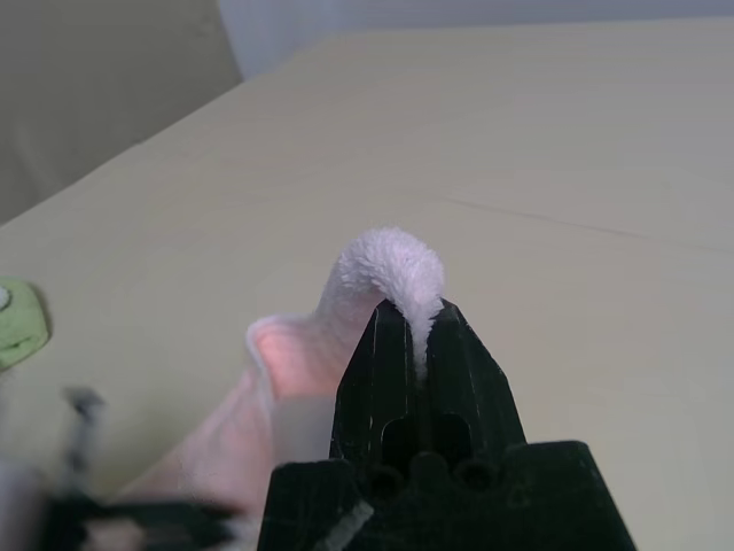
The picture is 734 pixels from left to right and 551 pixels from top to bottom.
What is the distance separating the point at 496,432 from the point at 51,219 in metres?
0.635

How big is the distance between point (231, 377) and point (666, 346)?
311 mm

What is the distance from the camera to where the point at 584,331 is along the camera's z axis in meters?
0.313

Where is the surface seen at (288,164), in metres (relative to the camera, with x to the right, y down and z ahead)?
(-0.097, -0.148, 0.605)

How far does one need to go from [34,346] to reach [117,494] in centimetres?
18.7

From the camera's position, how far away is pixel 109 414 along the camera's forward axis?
0.334 m

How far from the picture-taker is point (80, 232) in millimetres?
528

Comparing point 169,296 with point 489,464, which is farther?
point 169,296

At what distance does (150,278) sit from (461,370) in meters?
0.429

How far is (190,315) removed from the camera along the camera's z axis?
1.336ft

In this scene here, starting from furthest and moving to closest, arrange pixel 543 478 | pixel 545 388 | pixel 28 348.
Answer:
pixel 28 348 → pixel 545 388 → pixel 543 478

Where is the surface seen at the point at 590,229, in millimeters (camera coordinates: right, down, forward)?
(201, -40, 394)

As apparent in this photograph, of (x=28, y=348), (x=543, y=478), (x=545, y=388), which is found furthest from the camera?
(x=28, y=348)

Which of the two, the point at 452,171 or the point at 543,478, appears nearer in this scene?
the point at 543,478

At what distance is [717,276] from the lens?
1.125 feet

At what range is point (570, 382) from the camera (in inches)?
11.21

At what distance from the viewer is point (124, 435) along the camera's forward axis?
1.044 ft

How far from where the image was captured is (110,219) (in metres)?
0.543

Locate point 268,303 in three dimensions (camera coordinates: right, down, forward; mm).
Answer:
(-83, 26, 407)

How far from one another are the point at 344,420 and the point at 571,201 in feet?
1.347

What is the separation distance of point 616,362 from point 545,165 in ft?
0.857

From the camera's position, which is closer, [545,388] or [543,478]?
[543,478]

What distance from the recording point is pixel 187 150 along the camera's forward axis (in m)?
0.667
